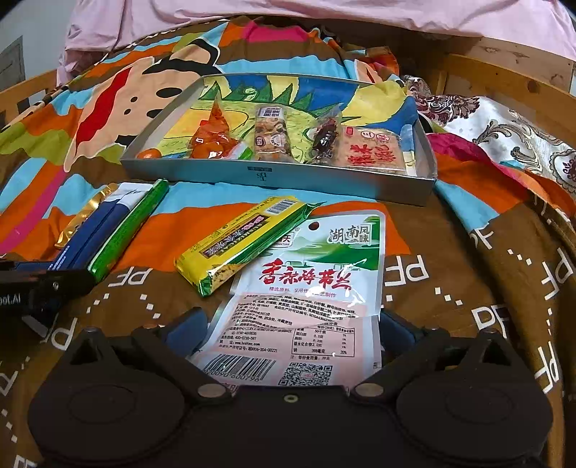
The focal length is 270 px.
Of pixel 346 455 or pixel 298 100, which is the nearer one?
pixel 346 455

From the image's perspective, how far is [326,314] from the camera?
0.142 meters

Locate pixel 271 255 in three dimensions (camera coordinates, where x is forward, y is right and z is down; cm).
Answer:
(18.0, -1.3, 0.5)

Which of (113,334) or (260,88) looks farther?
(260,88)

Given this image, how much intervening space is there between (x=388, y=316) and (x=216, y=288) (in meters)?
0.103

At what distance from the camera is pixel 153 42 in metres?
0.436

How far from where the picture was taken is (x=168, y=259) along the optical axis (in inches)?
7.45

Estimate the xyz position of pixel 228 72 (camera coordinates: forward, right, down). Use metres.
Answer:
(0.406, -0.115, -0.322)

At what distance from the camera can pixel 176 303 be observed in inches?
6.02

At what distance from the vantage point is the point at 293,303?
5.87 inches

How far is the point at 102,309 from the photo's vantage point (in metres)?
0.144

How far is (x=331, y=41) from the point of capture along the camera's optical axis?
45.6 centimetres

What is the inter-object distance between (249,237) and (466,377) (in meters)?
0.150

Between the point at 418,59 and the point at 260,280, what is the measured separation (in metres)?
0.768

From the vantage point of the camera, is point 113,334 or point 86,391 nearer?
point 86,391

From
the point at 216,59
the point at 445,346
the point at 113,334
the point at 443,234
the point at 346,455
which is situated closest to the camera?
the point at 346,455

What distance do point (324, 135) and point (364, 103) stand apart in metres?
0.159

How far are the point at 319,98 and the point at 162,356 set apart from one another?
416mm

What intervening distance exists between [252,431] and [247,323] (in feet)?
0.321

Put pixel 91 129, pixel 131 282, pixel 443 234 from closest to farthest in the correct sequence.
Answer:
1. pixel 131 282
2. pixel 443 234
3. pixel 91 129

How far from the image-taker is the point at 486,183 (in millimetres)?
195

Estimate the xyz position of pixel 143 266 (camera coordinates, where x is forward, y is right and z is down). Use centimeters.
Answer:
(17.5, -10.8, 1.3)

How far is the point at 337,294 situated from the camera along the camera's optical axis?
0.152m
